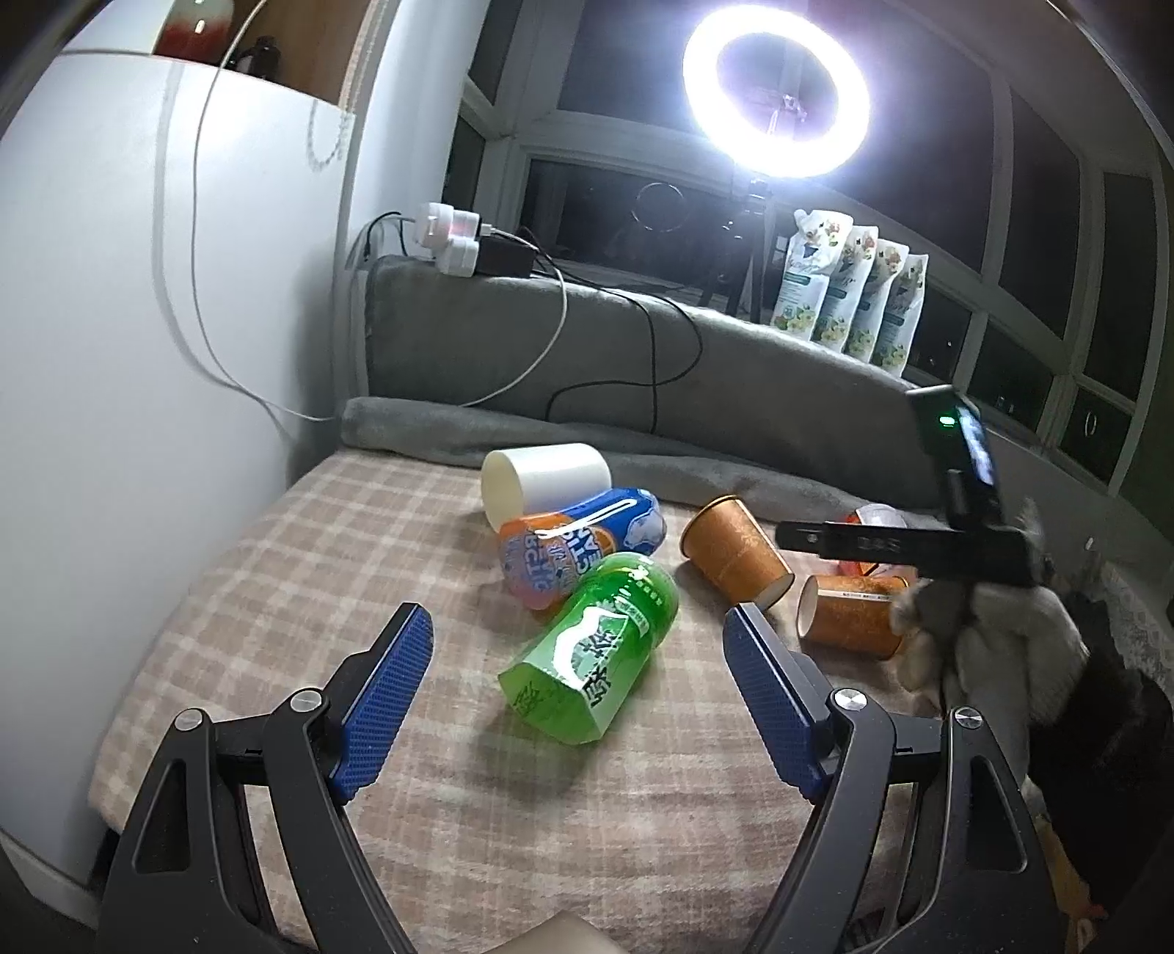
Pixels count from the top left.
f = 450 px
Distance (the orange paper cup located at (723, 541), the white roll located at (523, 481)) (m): 0.163
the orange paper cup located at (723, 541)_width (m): 0.057
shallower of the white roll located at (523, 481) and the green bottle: green bottle
